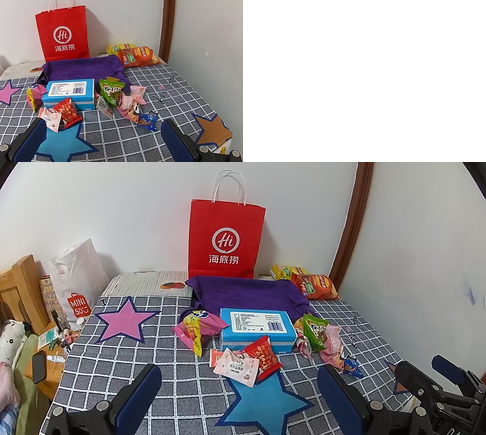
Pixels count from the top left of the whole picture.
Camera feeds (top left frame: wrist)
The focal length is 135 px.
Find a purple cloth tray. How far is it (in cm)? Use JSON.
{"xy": [79, 69], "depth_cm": 59.7}
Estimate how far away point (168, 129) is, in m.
0.090
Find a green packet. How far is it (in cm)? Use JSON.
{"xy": [111, 94], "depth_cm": 36.2}
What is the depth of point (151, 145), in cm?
28.9
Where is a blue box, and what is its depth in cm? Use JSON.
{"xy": [70, 92], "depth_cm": 38.2}
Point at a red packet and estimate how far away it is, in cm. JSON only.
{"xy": [67, 111], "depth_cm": 35.1}
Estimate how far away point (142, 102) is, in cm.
40.1
